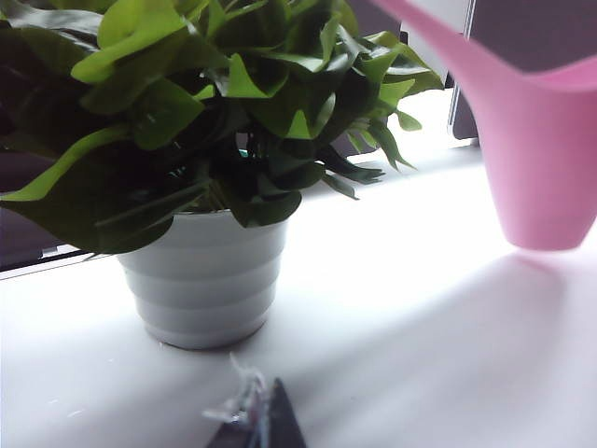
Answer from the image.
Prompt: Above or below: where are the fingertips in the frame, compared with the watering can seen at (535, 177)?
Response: below

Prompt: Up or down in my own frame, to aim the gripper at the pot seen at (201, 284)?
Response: down

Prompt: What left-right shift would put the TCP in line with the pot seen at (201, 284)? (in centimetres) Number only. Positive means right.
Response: -6.9

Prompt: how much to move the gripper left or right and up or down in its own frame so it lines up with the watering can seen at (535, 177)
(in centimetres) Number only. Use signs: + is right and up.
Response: (23.7, -8.6)

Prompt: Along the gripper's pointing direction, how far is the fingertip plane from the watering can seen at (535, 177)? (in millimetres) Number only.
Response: 335

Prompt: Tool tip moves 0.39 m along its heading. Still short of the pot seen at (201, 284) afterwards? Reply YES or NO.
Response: NO

